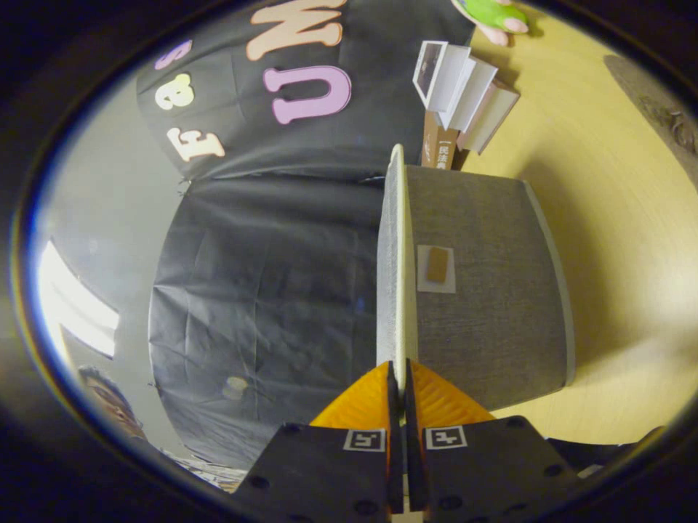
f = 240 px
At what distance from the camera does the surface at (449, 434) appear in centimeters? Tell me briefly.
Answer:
About 5.3cm.
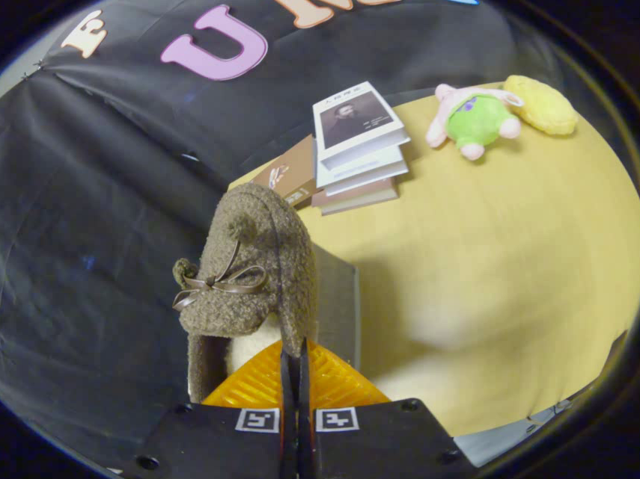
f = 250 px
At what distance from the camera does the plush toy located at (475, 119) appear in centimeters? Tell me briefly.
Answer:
About 30.0cm.
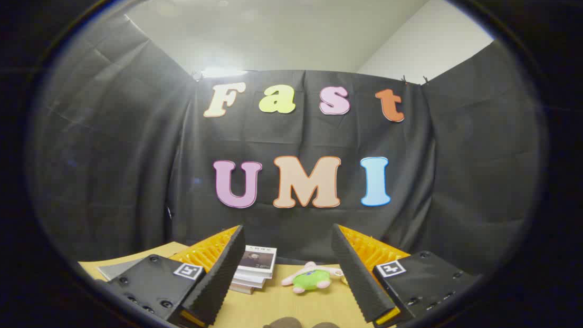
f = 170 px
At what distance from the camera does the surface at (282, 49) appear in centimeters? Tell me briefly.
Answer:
About 214.3cm.
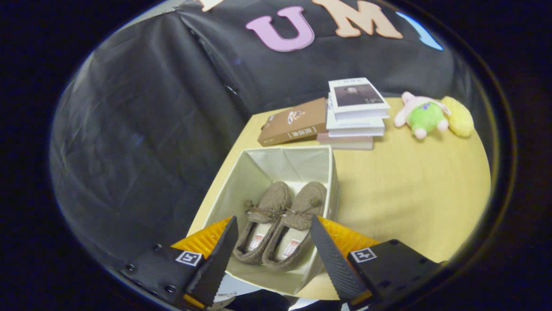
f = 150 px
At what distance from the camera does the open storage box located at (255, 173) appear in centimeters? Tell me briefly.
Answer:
About 36.5cm.
